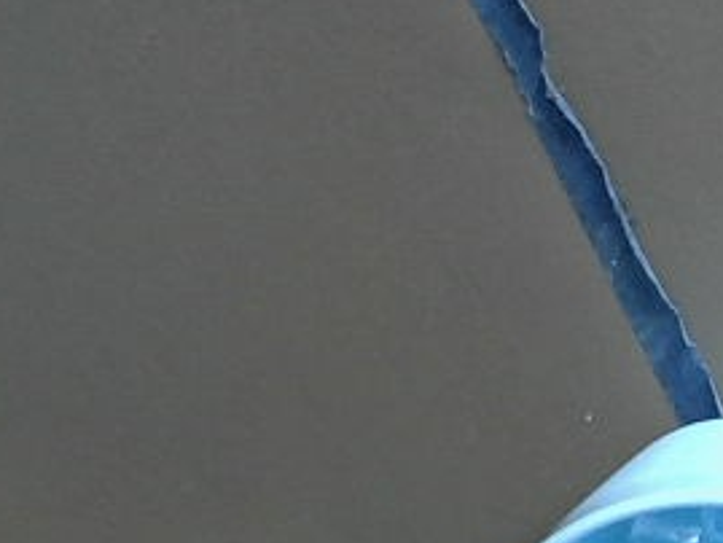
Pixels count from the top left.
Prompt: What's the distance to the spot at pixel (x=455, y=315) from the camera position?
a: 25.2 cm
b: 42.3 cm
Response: a: 25.2 cm

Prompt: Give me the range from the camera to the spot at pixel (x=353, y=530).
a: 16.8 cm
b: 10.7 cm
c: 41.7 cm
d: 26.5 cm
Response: d: 26.5 cm

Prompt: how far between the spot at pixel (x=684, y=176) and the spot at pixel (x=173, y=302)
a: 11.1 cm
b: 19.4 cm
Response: a: 11.1 cm

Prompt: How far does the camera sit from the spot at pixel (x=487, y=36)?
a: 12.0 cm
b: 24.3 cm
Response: b: 24.3 cm

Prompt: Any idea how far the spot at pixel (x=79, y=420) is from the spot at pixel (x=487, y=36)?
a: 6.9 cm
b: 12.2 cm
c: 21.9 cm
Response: b: 12.2 cm

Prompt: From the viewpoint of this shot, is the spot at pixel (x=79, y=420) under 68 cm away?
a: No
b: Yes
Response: b: Yes

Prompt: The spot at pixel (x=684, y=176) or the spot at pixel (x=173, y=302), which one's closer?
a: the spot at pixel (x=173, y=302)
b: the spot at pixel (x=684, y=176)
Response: b: the spot at pixel (x=684, y=176)

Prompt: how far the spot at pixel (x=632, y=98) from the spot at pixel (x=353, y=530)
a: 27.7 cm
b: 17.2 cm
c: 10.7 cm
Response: c: 10.7 cm

